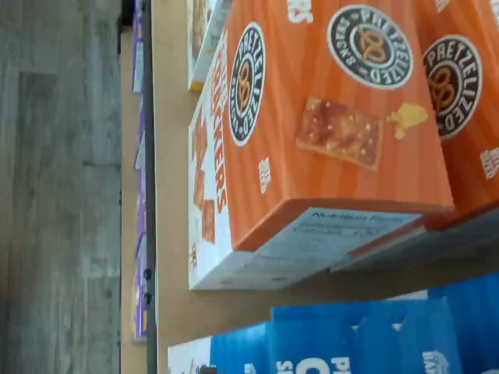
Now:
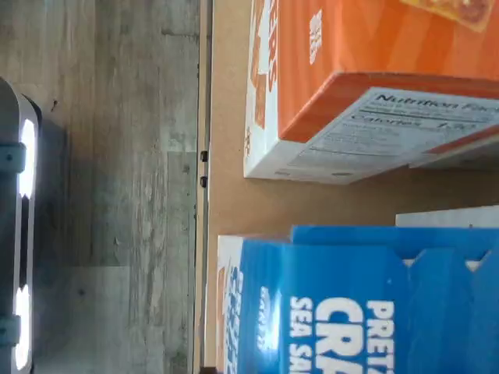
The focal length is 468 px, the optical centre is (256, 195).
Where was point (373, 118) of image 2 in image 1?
[309, 229]
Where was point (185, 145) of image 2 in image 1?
[107, 269]
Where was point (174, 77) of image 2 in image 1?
[95, 204]
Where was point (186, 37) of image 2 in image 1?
[107, 168]
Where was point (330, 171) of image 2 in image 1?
[269, 276]
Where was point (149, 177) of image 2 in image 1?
[68, 306]
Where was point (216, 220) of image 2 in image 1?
[165, 333]
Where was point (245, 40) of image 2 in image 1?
[184, 172]
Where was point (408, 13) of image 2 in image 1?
[328, 160]
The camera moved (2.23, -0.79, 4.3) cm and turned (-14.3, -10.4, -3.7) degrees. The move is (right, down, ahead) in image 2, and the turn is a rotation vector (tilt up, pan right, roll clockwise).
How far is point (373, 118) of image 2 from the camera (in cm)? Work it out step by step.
In image 1: (309, 229)
Lens distortion: small
With the camera's turn undone = (309, 229) rotated by (14.3, 10.4, 3.7) degrees = (401, 116)
Shift in x = 401 - 373 = 28 px
Pixels from centre = 401 - 256 = 145 px
Depth = (focal length * move right - pixels from centre * move ahead) / shift = (468 * 2.23 - 145 * 4.3) / 28 = (1043.64 - 623.5) / 28 = 420.14 / 28 = 15.0 cm
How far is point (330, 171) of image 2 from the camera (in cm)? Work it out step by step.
In image 1: (269, 276)
Lens distortion: small
With the camera's turn undone = (269, 276) rotated by (14.3, 10.4, 3.7) degrees = (354, 162)
Shift in x = 354 - 330 = 24 px
Pixels from centre = 354 - 256 = 98 px
Depth = (focal length * move right - pixels from centre * move ahead) / shift = (468 * 2.23 - 98 * 4.3) / 24 = (1043.64 - 421.4) / 24 = 622.24 / 24 = 25.9 cm
